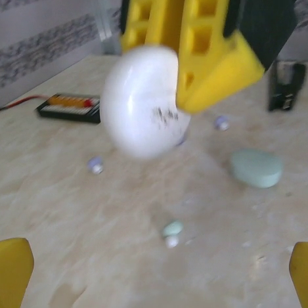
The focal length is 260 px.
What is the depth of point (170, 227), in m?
0.259
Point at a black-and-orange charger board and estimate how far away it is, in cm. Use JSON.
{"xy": [71, 107], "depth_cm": 48.5}
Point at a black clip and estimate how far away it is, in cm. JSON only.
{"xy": [286, 85], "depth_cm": 41.0}
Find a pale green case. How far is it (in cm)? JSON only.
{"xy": [255, 167], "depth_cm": 29.1}
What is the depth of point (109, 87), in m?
0.097
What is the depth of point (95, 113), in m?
0.454
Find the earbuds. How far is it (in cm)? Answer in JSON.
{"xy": [173, 228], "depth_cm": 25.8}
